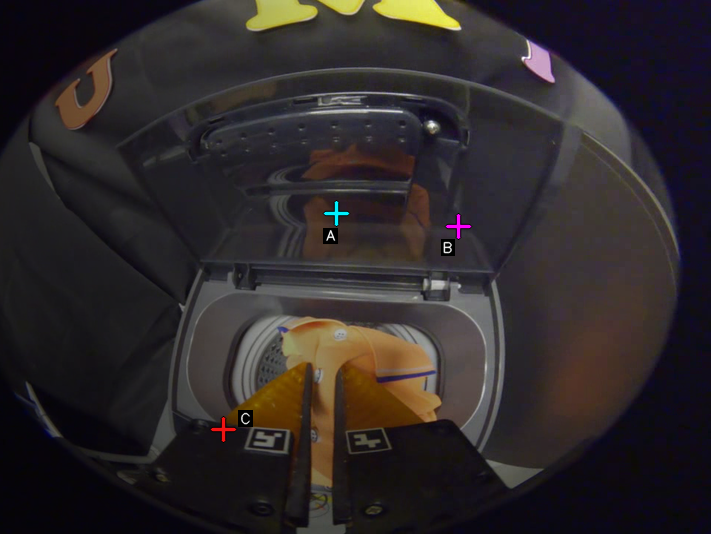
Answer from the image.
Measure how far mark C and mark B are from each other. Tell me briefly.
About 22 centimeters apart.

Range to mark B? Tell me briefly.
Depth: 20 centimeters.

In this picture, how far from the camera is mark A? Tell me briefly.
The camera is 20 centimeters from mark A.

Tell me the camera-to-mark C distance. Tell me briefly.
5 centimeters, roughly.

